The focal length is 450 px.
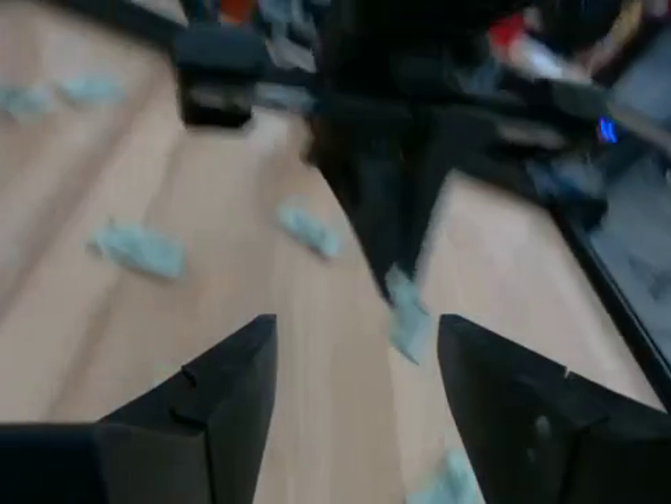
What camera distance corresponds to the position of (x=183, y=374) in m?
0.072

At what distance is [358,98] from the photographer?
165 millimetres

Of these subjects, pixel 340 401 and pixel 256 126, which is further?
pixel 256 126

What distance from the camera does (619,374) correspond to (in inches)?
17.42

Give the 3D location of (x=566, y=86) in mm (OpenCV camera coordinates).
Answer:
(98, -70, 196)

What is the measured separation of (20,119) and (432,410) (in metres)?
0.368

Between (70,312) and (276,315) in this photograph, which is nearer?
(70,312)

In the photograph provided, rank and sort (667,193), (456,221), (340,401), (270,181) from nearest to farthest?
(340,401) < (270,181) < (456,221) < (667,193)

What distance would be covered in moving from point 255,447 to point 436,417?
24.9 centimetres

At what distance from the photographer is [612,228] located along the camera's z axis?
127.05 inches

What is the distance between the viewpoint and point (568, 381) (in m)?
0.073

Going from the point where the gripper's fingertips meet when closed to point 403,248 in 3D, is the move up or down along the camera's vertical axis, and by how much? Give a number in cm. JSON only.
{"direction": "up", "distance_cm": 2.1}

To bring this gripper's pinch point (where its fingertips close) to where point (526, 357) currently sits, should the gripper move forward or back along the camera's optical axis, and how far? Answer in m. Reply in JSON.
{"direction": "back", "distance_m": 0.026}

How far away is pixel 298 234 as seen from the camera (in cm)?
37.8

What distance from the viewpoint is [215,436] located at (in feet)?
0.197

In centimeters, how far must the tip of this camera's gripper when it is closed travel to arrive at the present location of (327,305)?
22.7

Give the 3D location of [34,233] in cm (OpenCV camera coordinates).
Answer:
(-18.4, -1.2, 26.7)

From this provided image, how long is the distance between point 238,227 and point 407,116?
0.213 meters

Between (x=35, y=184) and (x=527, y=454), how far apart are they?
1.084 ft

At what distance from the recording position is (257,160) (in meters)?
0.431

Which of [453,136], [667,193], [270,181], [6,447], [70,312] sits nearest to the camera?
[6,447]

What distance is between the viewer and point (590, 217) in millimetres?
664

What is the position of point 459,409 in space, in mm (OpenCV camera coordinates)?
(26, 33, 95)

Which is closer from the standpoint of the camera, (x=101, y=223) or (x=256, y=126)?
(x=101, y=223)

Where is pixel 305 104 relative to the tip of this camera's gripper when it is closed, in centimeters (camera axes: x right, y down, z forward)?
(-1.8, -7.9, 7.2)

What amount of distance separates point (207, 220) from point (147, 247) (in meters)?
0.057

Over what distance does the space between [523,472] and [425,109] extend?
0.139m
